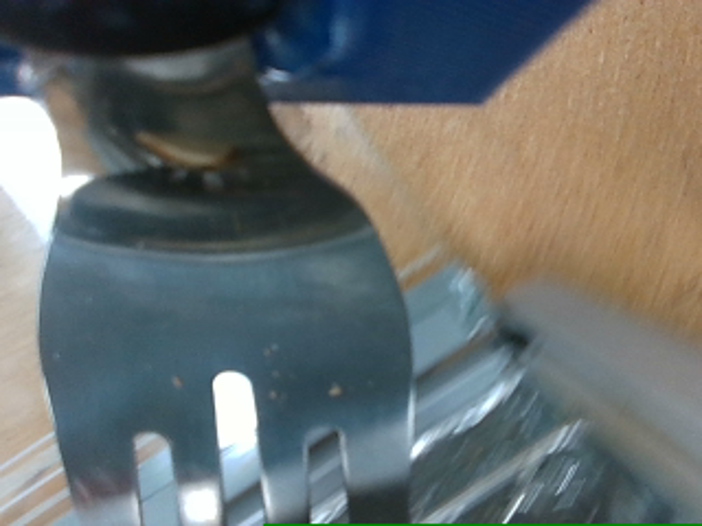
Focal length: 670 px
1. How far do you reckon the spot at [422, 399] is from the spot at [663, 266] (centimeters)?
14.2 cm
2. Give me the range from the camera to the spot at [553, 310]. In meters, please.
0.174 m
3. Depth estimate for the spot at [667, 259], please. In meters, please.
0.276 m
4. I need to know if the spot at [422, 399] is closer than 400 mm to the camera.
yes
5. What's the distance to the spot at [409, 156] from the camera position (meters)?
0.255 m
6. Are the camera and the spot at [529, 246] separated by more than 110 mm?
yes
